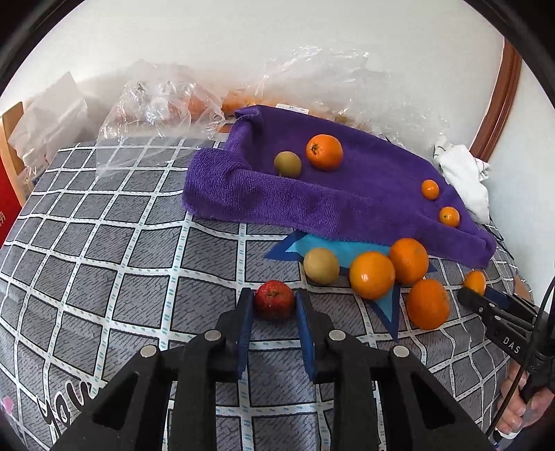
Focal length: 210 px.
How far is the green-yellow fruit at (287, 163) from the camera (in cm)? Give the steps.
True size ~ 2.8 cm
Opposite edges: (273, 161), (301, 166)
Apparent size = sqrt((301 - 273)**2 + (166 - 161)**2) = 28 px
Depth = focal length * true size / apparent size = 210 * 2.8 / 28 = 21.0 cm
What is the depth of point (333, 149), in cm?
20.9
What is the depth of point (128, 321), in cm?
9.6
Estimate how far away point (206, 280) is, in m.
0.123
